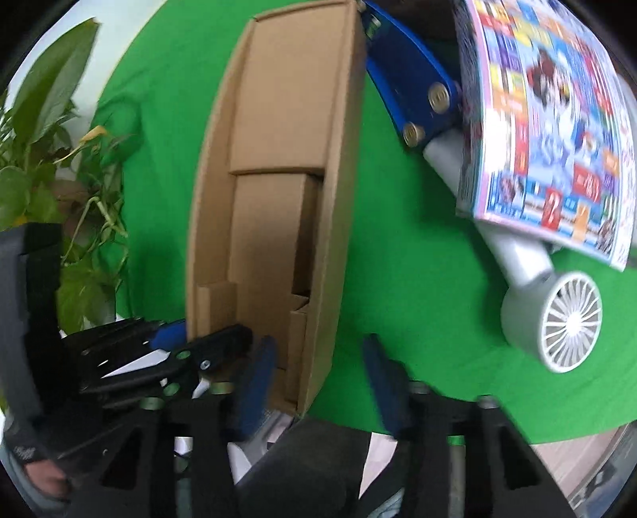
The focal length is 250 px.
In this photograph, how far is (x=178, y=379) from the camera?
0.324 feet

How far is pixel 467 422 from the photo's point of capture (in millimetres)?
62

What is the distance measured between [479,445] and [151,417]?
0.348 feet

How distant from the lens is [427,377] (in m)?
0.16

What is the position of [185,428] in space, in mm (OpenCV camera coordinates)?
(-43, 49, 59)

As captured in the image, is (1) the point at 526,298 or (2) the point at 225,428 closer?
(2) the point at 225,428

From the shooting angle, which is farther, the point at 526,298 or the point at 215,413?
the point at 526,298

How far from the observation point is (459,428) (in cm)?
6.3

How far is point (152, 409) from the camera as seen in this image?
0.06 metres

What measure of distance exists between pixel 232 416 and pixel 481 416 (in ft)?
0.27

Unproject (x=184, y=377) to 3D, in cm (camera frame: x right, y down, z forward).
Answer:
(-6.7, 5.0, 10.3)

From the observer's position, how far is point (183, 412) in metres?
0.06

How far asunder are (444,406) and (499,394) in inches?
5.29

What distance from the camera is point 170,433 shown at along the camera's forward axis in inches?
2.38

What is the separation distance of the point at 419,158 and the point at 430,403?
0.460 ft

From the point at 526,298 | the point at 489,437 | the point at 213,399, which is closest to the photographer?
the point at 489,437

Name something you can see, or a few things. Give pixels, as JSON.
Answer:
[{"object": "colourful book", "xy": [550, 132]}, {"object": "leafy green plant", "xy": [60, 159]}, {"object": "white hair dryer", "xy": [553, 319]}]

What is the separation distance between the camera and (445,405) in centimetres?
6.9
